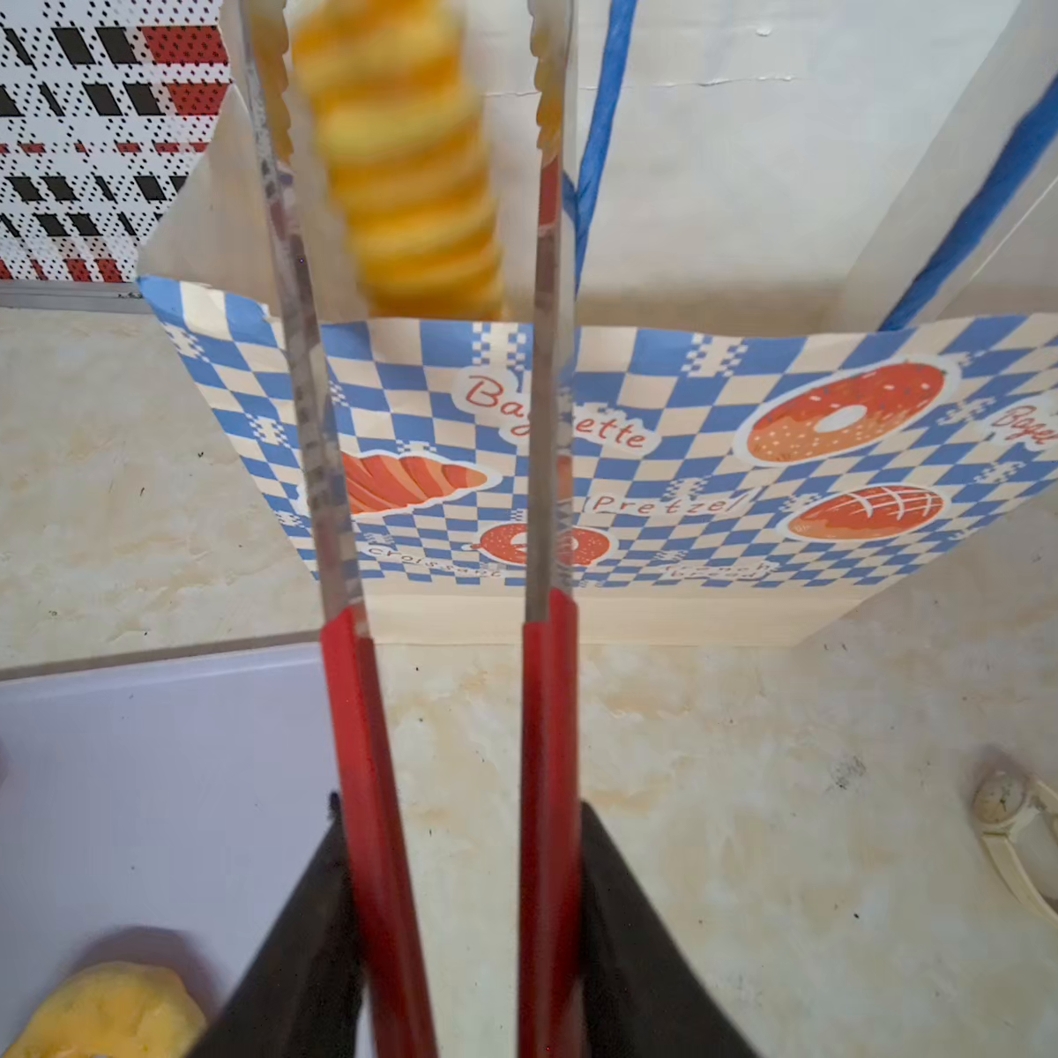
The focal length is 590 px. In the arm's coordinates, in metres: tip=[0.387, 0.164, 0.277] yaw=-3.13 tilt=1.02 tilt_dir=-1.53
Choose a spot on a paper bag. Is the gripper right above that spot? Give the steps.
Paper bag: at (704, 432)
Going straight down, the gripper lands at: (488, 893)
Gap right in the picture ≈ 0.066 m
Gap up in the picture ≈ 0.094 m
Picture right, in the arm's axes = (cos(yaw), sin(yaw)) = (cos(-3.13), sin(-3.13)) = (-1.000, -0.012)
Picture up, in the arm's axes = (-sin(yaw), cos(yaw)) = (0.012, -1.000)
Move = gap right × picture right + gap up × picture up = 0.066 × (-1.000, -0.012) + 0.094 × (0.012, -1.000) = (-0.065, -0.095) m
Target = tip + move = (0.387, 0.164) + (-0.065, -0.095) = (0.322, 0.069) m
Length of the move = √((-0.065)² + (-0.095)²) = 0.115 m
Lined up (within 0.02 m)? 0.115 ≥ 0.02, so no
